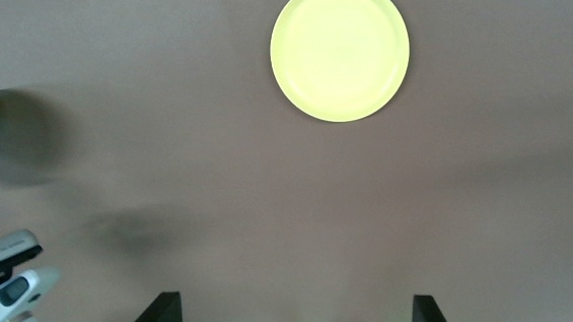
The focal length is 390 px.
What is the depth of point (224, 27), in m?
0.533
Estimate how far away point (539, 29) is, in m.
0.516
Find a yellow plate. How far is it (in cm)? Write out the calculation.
Location: (341, 50)
Endpoints: (270, 50), (410, 50)
Apparent size = 410 - 270 = 140 px
Real size: about 18.7 cm
Distance = focal length * real size / apparent size = 390 * 18.7 / 140 = 52.1 cm
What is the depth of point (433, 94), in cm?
55.0
